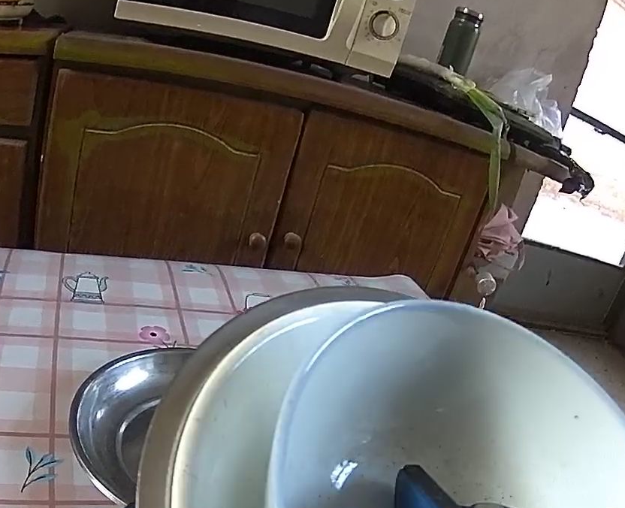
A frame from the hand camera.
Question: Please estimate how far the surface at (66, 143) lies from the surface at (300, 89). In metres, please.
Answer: Roughly 0.344 metres in a straight line.

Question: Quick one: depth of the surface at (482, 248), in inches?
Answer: I'd estimate 47.5 inches.

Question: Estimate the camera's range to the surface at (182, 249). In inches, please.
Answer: It's 33.9 inches away.

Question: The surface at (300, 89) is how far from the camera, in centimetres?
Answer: Roughly 81.0 centimetres from the viewpoint.

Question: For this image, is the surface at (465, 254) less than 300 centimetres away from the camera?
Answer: yes

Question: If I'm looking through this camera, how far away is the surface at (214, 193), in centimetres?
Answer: Maybe 83.9 centimetres.

